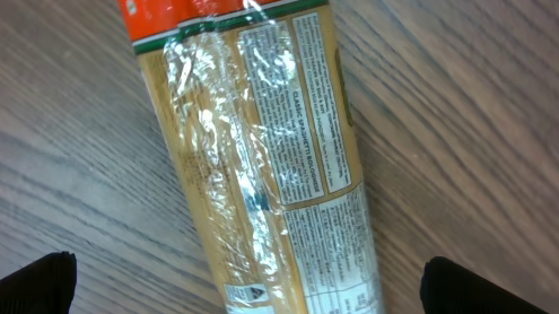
- How far away from the viewer does the surface at x=172, y=262 sit?
- 20.7 centimeters.
- How far away from the viewer does the surface at x=428, y=3 sit?
- 16.6 centimeters.
- How far away from the viewer does the surface at x=536, y=188 sit?
- 20.0 centimeters.
- How far away from the viewer does the surface at x=487, y=116 sit?
- 18.6 centimeters.
- How far away from the viewer does the surface at x=203, y=134 sit?
- 14.5 centimeters.
- How far away from the viewer does the surface at x=32, y=250 sit?
- 20.2 centimeters.
- Depth of the surface at x=521, y=219 from the viewer?
- 20.6 centimeters.
- Quick check: how far is the surface at x=172, y=262 from the surface at x=487, y=116?
- 18.2 centimeters.
